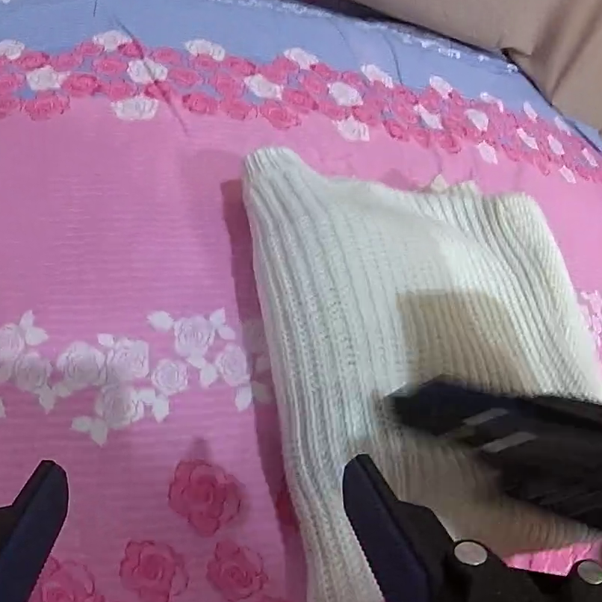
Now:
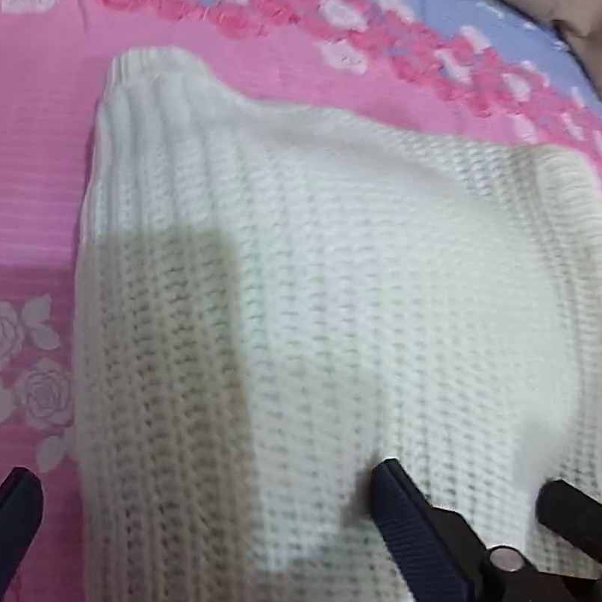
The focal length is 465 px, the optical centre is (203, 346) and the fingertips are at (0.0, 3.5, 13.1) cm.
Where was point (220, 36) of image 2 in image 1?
[273, 128]
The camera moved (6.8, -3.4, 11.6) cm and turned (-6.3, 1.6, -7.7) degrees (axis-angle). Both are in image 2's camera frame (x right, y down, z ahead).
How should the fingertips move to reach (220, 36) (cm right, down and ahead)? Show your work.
Same point in image 1: (273, 128)
Lens distortion: too large to triangulate
Estimated depth ≈ 23.1 cm
Right of the camera ≈ 1.0 cm
Down from the camera ≈ -18.3 cm
From the fingertips = (right, down, depth) - fingertips = (1.0, -18.3, 23.1) - (0.0, 3.5, 13.1) = (1.0, -21.8, 10.0) cm
Would closing now pinch that exact spot? no
